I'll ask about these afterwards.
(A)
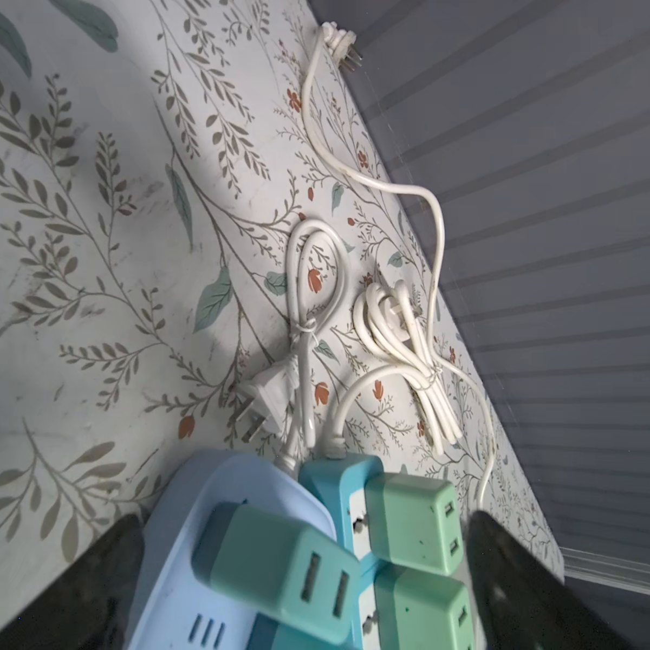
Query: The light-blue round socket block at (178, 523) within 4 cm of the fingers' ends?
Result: No
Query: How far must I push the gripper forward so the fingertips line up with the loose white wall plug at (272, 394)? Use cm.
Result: Approx. 9.5 cm
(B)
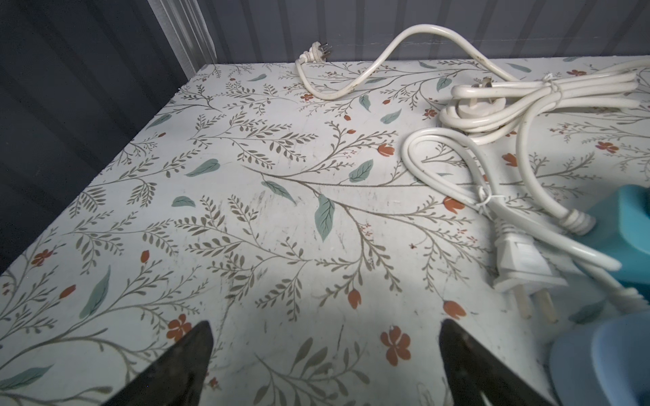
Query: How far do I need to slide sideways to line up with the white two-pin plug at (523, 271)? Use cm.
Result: Right by 10.8 cm
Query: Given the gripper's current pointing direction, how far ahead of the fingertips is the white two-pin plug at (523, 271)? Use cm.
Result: Approx. 3.2 cm
